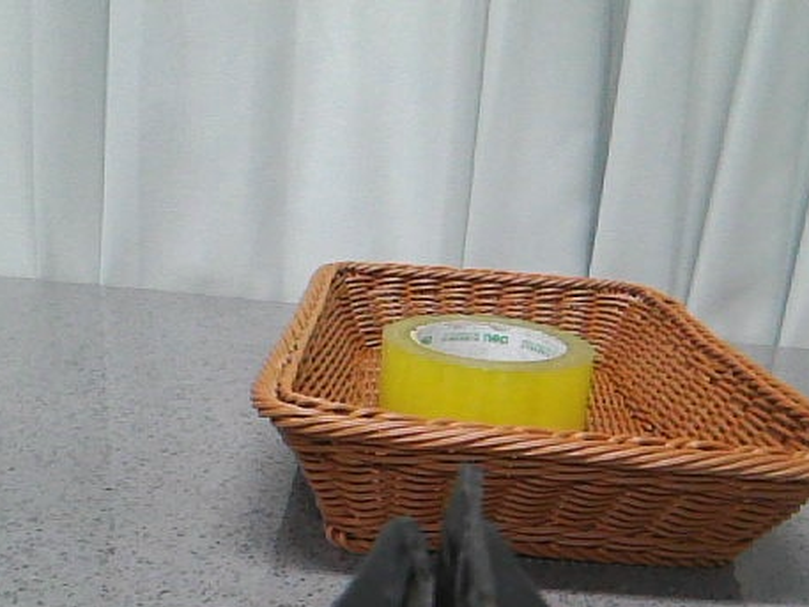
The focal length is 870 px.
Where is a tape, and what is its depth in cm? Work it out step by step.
Location: (491, 370)
Opposite edges: (383, 358), (589, 380)
Span in the image = √((589 − 383)² + (380 − 358)²) = 207 px
True span ≈ 10.3 cm
Depth = focal length × true span ÷ span in the image = 870 × 10.3 ÷ 207 = 43.3 cm
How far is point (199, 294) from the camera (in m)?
0.781
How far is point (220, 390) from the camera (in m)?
0.533
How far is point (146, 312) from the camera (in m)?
0.700
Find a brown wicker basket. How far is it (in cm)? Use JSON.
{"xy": [700, 452], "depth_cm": 31.5}
